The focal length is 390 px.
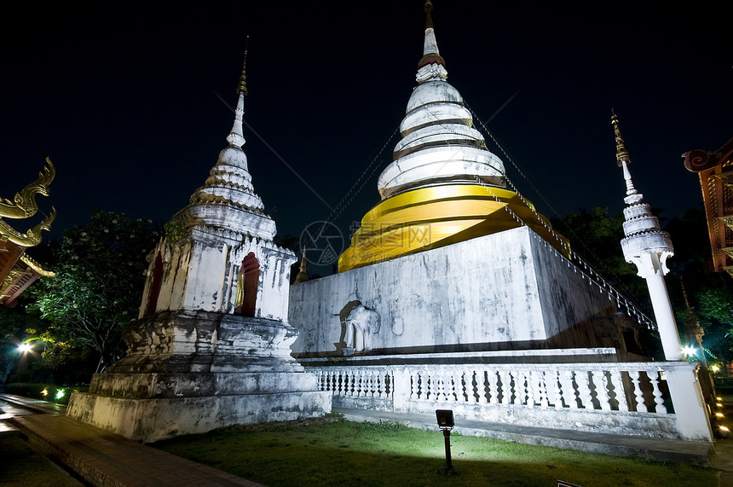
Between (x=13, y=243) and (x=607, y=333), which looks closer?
(x=13, y=243)

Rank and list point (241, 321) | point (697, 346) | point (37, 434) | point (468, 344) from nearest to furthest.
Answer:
point (37, 434) < point (241, 321) < point (468, 344) < point (697, 346)

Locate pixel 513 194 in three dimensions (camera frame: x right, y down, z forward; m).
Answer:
(5.45, -1.83, 14.34)

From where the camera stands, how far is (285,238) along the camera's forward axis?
34312mm

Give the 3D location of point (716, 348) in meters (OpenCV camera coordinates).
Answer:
(22.56, 6.76, 24.92)

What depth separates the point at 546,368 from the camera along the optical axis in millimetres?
6875

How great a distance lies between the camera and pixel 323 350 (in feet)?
42.8

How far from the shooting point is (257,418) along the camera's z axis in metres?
6.96

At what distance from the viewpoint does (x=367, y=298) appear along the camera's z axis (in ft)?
40.8

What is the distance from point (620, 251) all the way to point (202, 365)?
2187 cm

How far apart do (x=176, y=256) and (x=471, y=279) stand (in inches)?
283

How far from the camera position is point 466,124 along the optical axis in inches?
687

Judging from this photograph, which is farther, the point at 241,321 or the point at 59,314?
the point at 59,314

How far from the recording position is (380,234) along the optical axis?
1401cm

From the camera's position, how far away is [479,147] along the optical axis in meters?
16.0

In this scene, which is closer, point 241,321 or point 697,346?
point 241,321

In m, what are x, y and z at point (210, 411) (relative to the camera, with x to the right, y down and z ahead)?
(-2.58, 2.79, 6.41)

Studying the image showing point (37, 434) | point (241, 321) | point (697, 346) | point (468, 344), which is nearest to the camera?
point (37, 434)

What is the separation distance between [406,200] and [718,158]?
973 centimetres

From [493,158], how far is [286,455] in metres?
13.6

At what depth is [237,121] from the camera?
10.6 meters

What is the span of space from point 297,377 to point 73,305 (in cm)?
860

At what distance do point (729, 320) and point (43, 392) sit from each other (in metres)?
32.9
